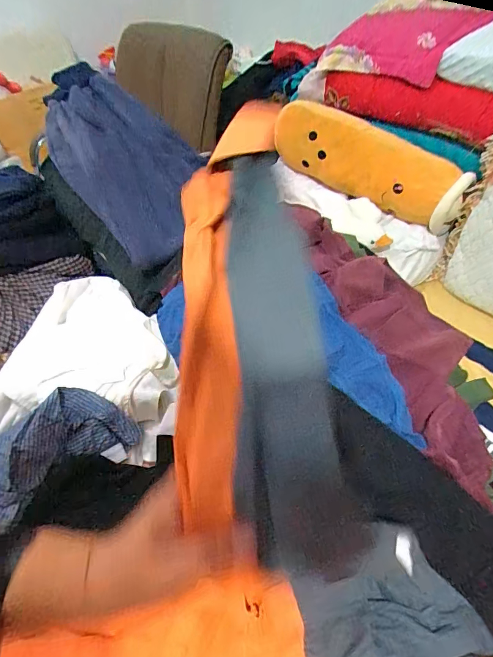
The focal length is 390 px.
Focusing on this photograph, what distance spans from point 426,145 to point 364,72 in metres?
0.319

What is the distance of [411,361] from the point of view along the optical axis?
57.3cm

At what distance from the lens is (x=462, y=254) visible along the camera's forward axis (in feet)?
3.146

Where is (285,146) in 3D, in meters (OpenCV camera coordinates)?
(0.120, -0.561, 1.215)

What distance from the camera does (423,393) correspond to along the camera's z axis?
55.2cm

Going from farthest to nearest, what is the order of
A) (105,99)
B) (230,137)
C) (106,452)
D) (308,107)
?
(308,107) > (105,99) > (106,452) > (230,137)

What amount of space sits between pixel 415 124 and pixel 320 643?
1190mm

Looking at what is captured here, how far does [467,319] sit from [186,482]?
0.939 meters

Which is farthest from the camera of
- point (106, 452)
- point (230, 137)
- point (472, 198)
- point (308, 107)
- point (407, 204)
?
point (308, 107)

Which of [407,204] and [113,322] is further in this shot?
[407,204]

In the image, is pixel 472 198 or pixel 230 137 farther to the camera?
pixel 472 198

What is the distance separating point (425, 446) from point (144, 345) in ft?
1.712

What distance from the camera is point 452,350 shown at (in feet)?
1.874

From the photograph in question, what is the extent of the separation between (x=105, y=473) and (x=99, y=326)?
29.0cm

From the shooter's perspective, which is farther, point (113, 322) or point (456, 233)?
point (456, 233)

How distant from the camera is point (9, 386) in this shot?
704mm

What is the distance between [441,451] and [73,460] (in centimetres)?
57.8

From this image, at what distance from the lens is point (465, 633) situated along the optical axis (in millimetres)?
441

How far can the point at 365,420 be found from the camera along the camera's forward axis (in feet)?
1.749

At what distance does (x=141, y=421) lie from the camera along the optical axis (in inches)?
28.74

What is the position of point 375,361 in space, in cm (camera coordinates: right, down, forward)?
(19.0, 4.9, 57.8)

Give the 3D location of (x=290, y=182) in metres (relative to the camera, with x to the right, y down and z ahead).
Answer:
(0.132, -0.434, 1.173)

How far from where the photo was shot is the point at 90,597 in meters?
0.261
